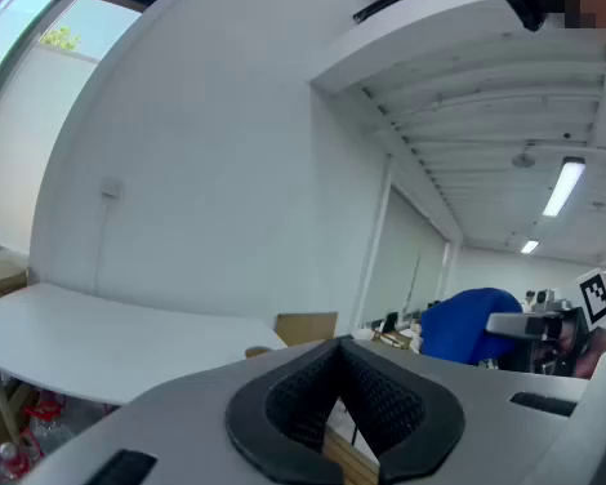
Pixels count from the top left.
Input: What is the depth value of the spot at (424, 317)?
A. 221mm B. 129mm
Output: A
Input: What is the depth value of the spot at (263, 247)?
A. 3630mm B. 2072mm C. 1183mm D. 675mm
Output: C
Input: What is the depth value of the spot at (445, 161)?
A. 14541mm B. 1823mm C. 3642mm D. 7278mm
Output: B
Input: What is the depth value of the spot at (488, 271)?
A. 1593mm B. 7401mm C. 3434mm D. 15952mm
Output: C
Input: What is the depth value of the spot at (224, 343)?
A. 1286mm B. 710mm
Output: B
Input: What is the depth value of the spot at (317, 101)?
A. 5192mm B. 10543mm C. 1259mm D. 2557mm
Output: C
